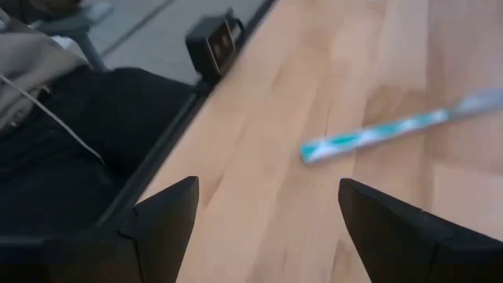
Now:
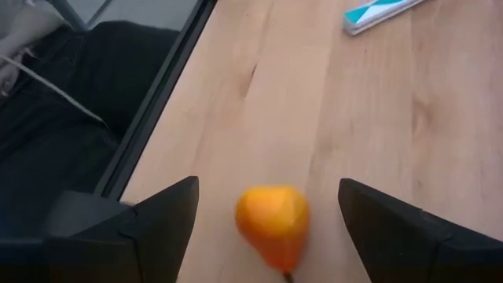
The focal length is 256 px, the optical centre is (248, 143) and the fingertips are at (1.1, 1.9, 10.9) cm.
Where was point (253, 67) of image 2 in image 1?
[221, 176]
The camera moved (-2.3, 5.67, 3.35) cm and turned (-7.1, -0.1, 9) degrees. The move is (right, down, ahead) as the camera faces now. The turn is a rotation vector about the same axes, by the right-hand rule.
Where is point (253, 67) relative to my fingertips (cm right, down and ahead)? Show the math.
In image 1: (221, 176)
Lens distortion: small
Corrected for the turn = (221, 176) rotated by (7.1, 0.1, -9) degrees = (225, 148)
Shift in y = 148 - 67 = 81 px
Pixels from centre = 148 - 143 = 5 px
Depth = (focal length · move down - pixels from centre · move ahead) / shift = (256 · 5.67 - 5 · 3.35) / 81 = (1451.52 - 16.75) / 81 = 1434.77 / 81 = 17.7 cm
Right of the camera = (x - centre x) · depth / focal length = (253 - 248) · 17.7 / 256 = 0.3 cm
Down from the camera = (y - centre y) · depth / focal length = (67 - 143) · 17.7 / 256 = -5.3 cm
From the fingertips = (right, down, depth) - fingertips = (0.3, -5.3, 17.7) - (1.1, 1.9, 10.9) = (-0.8, -7.2, 6.8) cm
Is that point where the fingertips would close? no
